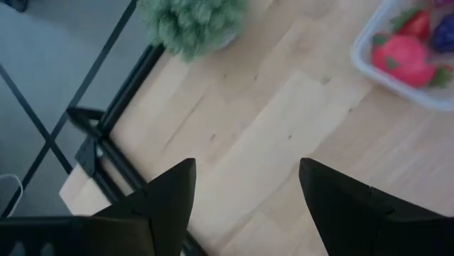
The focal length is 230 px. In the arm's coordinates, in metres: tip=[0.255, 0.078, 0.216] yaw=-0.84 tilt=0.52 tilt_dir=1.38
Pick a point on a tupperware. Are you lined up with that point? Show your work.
Tupperware: at (397, 67)
Spot straight below the gripper: (289, 152)
Error right in the image ≈ 0.119 m
Error up in the image ≈ 0.094 m
Image right, in the arm's axes = (cos(yaw), sin(yaw)) = (cos(-0.84), sin(-0.84)) = (0.667, -0.745)
Image up, in the arm's axes = (-sin(yaw), cos(yaw)) = (0.745, 0.667)
Move = error right × image right + error up × image up = 0.119 × (0.667, -0.745) + 0.094 × (0.745, 0.667) = (0.149, -0.026) m
New position = tip + move = (0.255, 0.078) + (0.149, -0.026) = (0.404, 0.052) m
Distance to move = √(0.149² + (-0.026)²) = 0.151 m
Lined up (within 0.02 m)? 0.151 ≥ 0.02, so no
